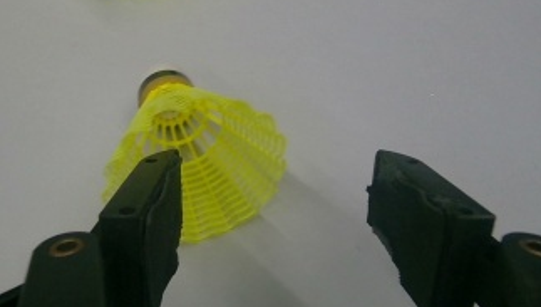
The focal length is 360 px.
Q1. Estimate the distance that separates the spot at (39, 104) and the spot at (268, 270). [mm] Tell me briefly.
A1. As the crow flies, the spot at (39, 104) to the spot at (268, 270) is 139 mm.

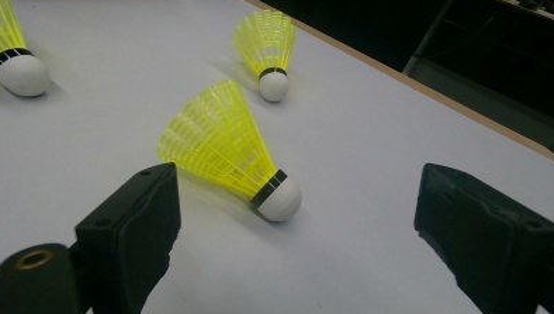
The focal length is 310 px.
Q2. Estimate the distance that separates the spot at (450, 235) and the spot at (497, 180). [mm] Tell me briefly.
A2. As the crow flies, the spot at (450, 235) to the spot at (497, 180) is 258 mm.

